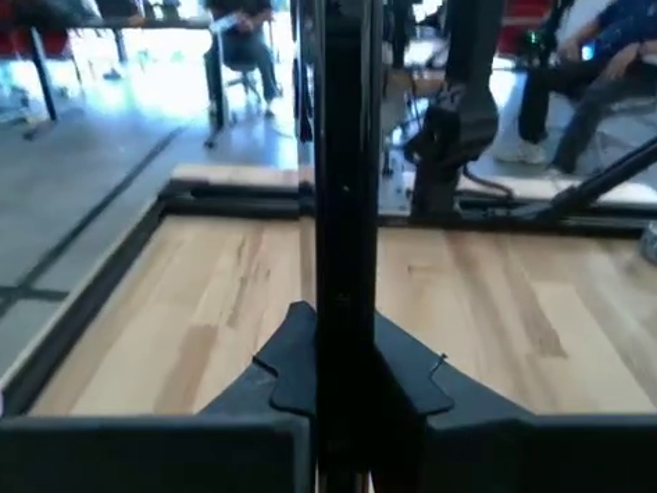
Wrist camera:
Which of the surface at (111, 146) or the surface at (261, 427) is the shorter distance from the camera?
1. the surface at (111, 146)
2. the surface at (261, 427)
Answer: 2. the surface at (261, 427)
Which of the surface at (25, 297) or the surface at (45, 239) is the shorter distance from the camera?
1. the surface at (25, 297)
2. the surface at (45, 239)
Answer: 1. the surface at (25, 297)
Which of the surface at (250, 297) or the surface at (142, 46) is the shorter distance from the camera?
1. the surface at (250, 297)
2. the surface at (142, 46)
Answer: 1. the surface at (250, 297)
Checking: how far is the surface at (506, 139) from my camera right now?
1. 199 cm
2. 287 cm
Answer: 2. 287 cm
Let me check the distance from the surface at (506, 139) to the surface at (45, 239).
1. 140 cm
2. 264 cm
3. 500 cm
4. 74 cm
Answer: 2. 264 cm
